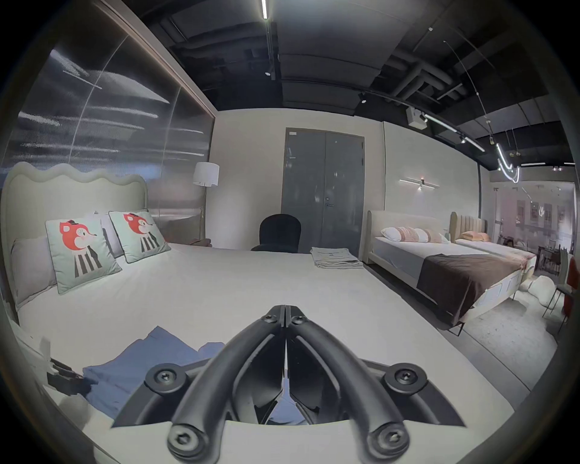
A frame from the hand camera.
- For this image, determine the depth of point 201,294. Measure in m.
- about 0.58 meters
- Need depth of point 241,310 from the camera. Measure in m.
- about 0.52 meters
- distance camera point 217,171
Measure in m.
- about 2.13 meters
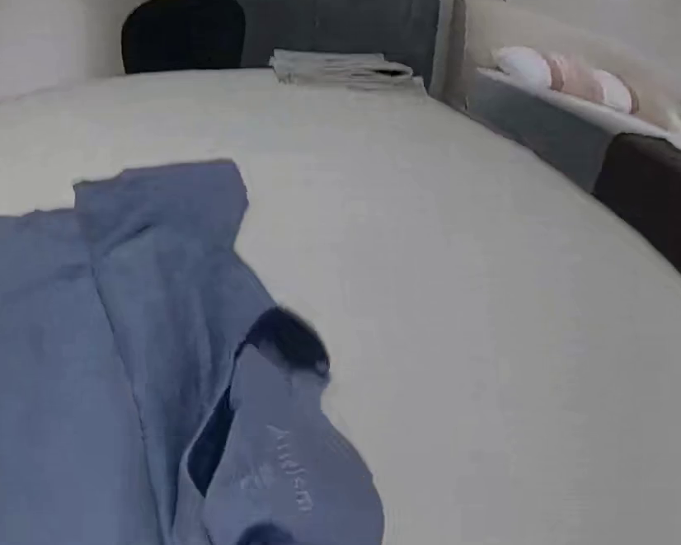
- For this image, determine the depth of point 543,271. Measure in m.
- about 0.33 meters
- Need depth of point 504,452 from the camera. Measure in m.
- about 0.18 meters
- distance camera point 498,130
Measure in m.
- about 2.35 meters
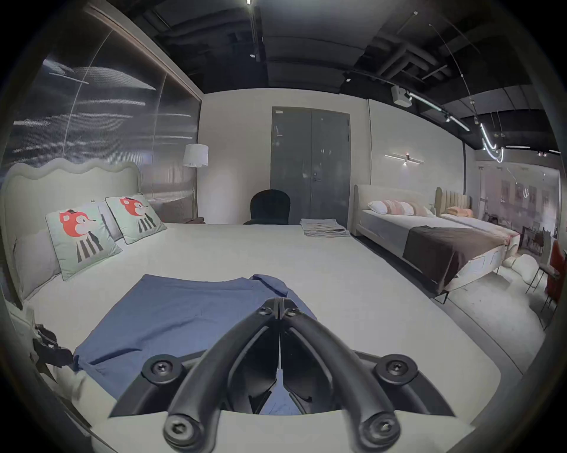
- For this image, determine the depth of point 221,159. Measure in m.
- about 2.64 meters
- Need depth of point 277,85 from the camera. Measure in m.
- about 2.31 meters
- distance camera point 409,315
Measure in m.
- about 0.34 meters
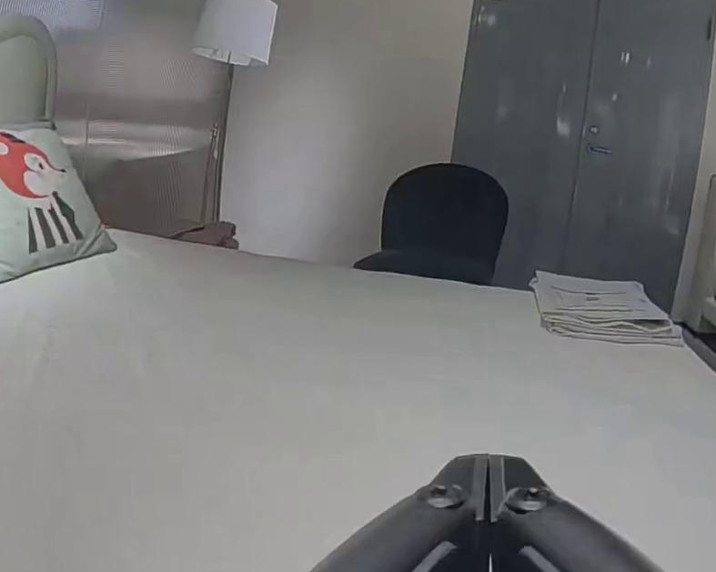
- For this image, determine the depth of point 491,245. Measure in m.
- about 1.86 meters
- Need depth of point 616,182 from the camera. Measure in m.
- about 2.58 meters
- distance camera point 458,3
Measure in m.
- about 2.52 meters
